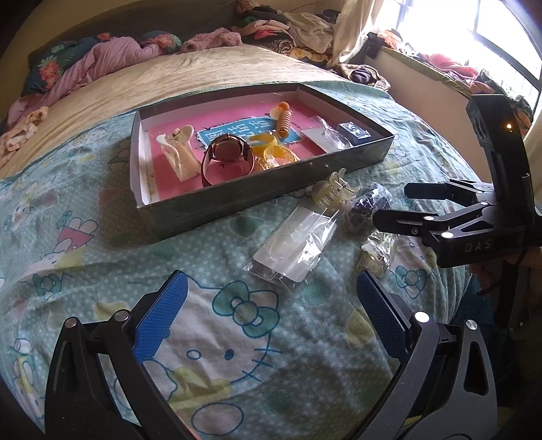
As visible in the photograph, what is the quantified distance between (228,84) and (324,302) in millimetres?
502

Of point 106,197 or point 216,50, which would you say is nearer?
point 106,197

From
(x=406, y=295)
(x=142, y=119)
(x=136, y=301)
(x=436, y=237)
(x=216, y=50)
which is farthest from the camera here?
(x=216, y=50)

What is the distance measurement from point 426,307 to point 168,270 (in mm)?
219

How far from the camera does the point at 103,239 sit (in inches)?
5.57

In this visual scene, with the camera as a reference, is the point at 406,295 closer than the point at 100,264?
No

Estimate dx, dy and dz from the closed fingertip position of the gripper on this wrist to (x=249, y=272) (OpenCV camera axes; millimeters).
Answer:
(-14, 5, 12)

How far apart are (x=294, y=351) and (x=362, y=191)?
6.42 inches

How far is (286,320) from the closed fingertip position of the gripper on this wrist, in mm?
36

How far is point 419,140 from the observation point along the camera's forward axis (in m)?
0.337

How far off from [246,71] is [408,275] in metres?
0.674

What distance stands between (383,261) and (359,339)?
6.5 centimetres

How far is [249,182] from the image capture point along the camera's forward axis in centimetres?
15.0

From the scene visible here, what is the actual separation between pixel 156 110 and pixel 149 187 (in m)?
0.156

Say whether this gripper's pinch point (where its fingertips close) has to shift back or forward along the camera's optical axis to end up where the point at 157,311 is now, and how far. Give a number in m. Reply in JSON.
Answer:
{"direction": "back", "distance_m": 0.058}

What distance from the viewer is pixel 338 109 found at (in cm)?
29.5

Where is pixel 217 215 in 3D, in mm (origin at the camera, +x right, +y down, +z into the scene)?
(-42, -1, 161)

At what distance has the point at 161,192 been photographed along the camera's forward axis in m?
0.179

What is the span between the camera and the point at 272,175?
15.7 centimetres

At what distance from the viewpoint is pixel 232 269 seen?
14.3cm

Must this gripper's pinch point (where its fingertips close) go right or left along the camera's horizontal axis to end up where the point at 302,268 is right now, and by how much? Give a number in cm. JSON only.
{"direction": "right", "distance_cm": 2.2}

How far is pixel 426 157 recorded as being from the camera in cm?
29.0

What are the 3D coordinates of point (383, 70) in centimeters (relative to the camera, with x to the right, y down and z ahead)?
(100.1, -129.1, 130.7)

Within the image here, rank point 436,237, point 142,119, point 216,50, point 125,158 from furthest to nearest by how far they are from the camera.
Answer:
point 216,50, point 142,119, point 125,158, point 436,237

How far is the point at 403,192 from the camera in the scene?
0.224 m

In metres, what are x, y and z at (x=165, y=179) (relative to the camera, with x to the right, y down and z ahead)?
(-0.108, -0.038, 0.192)
